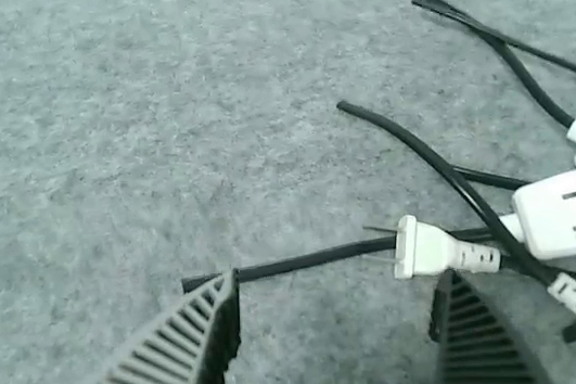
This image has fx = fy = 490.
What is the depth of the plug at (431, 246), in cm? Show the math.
Actual size ≈ 3.8 cm
Edge pixels: (396, 246), (488, 246)
Size in the image = 488 − 396 = 92 px
Distance from the camera = focal length × actual size ÷ size in the image = 490 × 3.8 ÷ 92 = 20.2 cm
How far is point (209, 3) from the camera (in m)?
0.31
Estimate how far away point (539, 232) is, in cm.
18.9
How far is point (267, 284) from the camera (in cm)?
19.9
